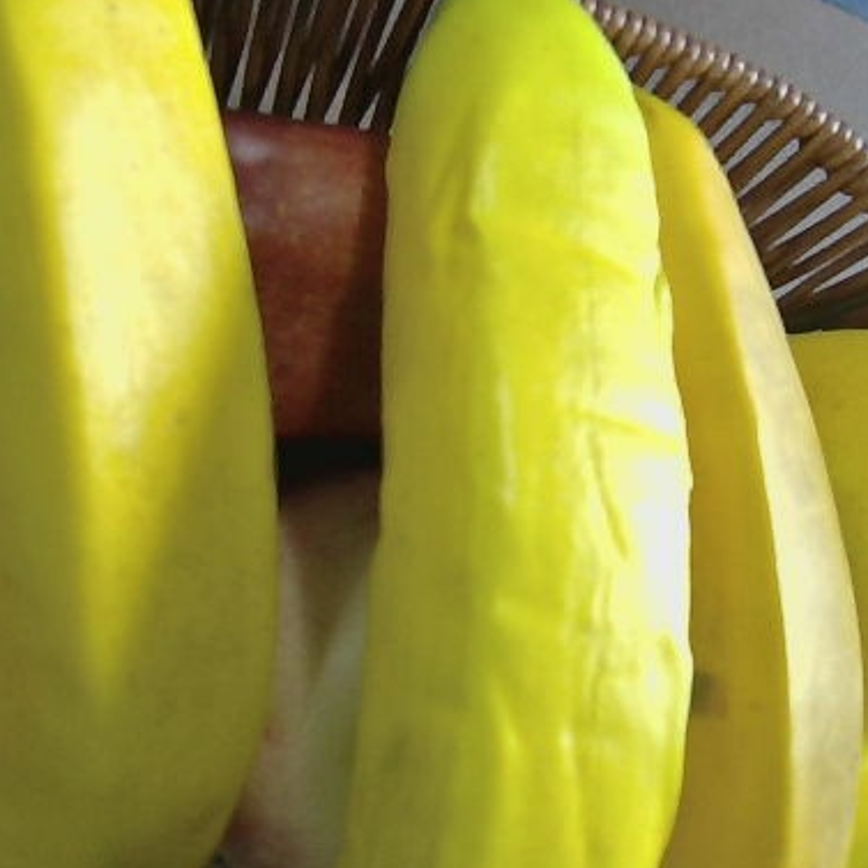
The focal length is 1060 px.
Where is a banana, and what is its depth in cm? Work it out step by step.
Pixel: (528, 632)
Edge pixels: (383, 470), (687, 504)
Size in the image = √((687 − 383)² + (504 − 470)²) = 306 px
Actual size ≈ 3.4 cm
Depth = focal length × actual size / size in the image = 1060 × 3.4 / 306 = 11.8 cm
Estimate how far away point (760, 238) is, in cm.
21.8
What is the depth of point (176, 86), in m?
0.119
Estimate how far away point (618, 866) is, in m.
0.110
